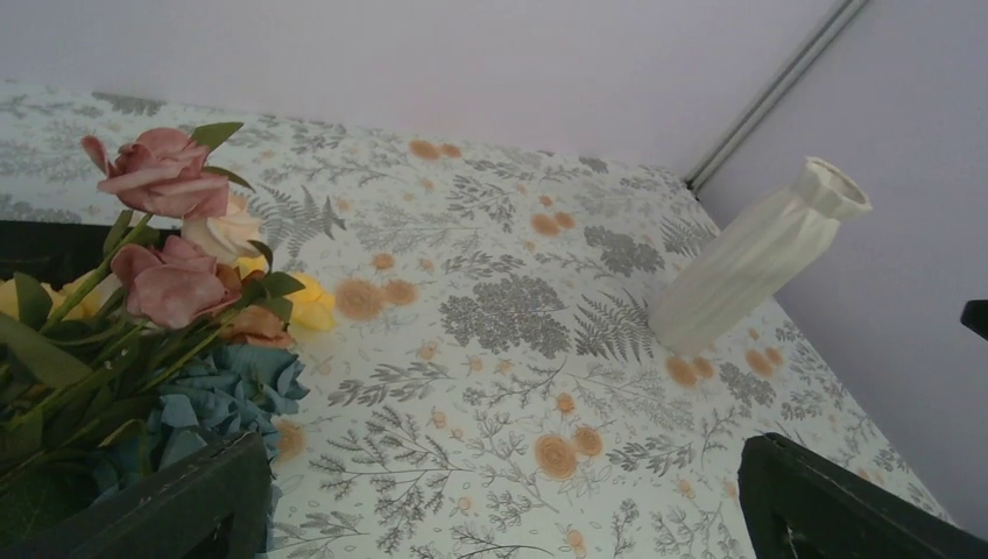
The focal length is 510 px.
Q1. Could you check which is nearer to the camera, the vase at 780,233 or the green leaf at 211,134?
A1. The green leaf

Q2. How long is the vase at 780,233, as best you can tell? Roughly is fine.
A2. 245 mm

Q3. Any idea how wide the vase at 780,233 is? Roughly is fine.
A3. 78 mm

